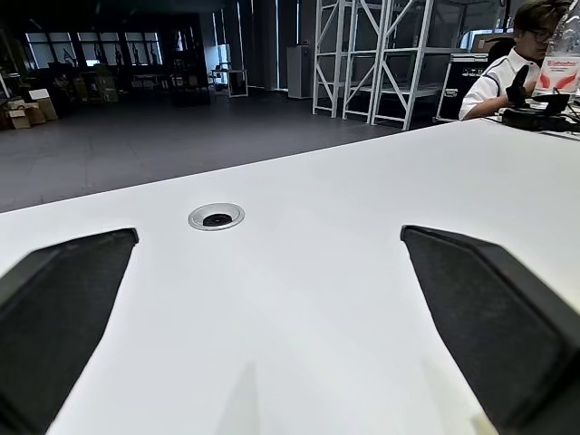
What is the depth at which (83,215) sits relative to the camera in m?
0.329

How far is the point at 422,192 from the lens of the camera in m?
0.373

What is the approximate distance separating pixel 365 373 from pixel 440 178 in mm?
354

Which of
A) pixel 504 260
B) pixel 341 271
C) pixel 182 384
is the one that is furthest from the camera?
pixel 341 271

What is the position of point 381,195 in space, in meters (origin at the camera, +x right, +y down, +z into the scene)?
(0.125, -0.045, 0.367)

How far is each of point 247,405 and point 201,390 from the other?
0.027 meters

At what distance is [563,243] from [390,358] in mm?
236

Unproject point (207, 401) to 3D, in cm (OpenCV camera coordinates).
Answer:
(-4.1, 8.8, 14.1)

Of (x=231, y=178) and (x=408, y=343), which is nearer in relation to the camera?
(x=408, y=343)

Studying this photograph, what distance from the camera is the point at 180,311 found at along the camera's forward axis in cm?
19.5

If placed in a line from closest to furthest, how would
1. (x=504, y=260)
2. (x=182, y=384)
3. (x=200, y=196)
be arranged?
(x=504, y=260), (x=182, y=384), (x=200, y=196)

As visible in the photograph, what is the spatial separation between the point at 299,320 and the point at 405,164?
38.5 cm

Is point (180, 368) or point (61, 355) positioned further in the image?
point (180, 368)

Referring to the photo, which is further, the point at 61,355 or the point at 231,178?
the point at 231,178

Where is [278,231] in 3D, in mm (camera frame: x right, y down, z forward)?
(-10, 3, 292)

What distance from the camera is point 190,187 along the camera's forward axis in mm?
401

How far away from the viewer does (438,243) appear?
0.255ft

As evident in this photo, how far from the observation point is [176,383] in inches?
5.89

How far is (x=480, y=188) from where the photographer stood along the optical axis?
0.377m

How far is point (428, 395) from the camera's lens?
13.9 cm

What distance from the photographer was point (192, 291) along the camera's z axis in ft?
0.699

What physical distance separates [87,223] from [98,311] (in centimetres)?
29.5

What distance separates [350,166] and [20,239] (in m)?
0.442
